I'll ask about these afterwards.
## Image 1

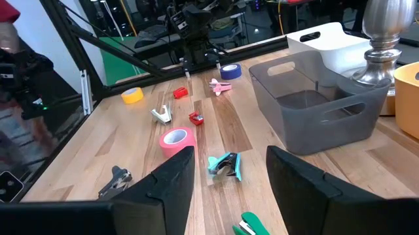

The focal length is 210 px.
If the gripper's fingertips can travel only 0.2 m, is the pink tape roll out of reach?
Yep.
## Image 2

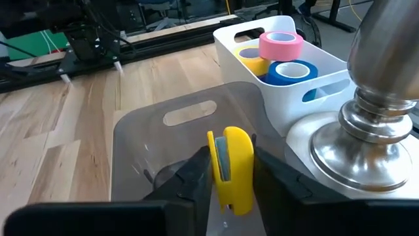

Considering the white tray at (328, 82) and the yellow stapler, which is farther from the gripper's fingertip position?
The white tray.
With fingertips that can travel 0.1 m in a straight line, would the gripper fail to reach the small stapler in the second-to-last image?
Yep.
